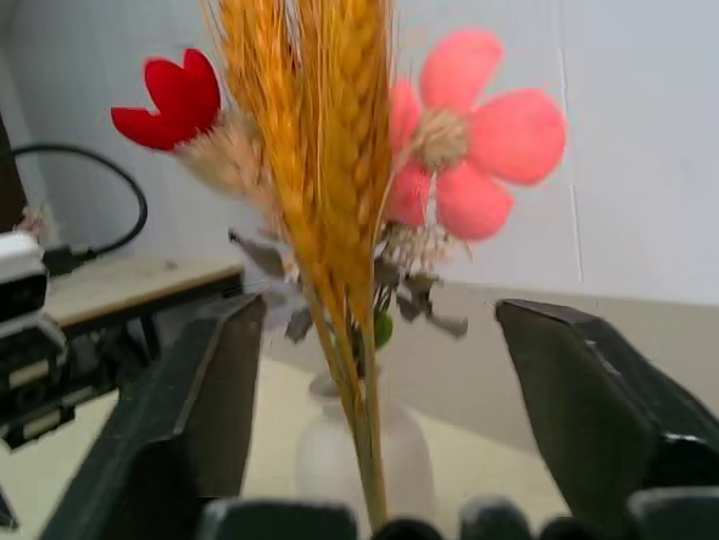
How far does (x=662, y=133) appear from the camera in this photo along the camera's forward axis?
58.2 centimetres

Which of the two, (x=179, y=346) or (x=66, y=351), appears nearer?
(x=179, y=346)

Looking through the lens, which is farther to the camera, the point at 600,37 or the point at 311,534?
the point at 600,37

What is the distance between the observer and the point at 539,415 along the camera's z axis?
0.089m

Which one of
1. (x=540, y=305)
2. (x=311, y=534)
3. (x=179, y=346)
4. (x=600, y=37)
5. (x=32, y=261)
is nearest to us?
(x=311, y=534)

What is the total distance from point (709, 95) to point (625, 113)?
0.086 metres

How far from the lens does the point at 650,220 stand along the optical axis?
2.033 ft

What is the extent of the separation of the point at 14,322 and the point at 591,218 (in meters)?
0.663

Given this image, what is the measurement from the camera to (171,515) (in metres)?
0.066

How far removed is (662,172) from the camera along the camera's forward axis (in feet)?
1.952

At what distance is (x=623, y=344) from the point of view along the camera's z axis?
7.3cm

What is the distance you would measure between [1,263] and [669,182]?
26.41 inches

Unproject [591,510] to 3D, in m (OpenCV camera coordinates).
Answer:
(0.036, 0.037, 0.075)

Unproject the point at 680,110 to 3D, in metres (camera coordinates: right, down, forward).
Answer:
(0.372, -0.186, 0.562)

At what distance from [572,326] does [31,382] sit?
0.270 meters

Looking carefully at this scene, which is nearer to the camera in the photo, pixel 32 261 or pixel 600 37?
pixel 32 261

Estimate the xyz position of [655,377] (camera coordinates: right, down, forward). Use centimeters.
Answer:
(4.2, 1.5, 6.9)

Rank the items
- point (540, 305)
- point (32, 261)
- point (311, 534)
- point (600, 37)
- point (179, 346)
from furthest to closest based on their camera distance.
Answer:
point (600, 37), point (32, 261), point (540, 305), point (179, 346), point (311, 534)

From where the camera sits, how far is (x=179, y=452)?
0.206ft

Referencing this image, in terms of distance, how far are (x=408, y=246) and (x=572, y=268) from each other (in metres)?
0.541

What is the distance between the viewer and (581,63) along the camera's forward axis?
0.623 meters

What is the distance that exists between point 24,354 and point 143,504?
23.2cm

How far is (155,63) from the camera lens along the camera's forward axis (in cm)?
19.5
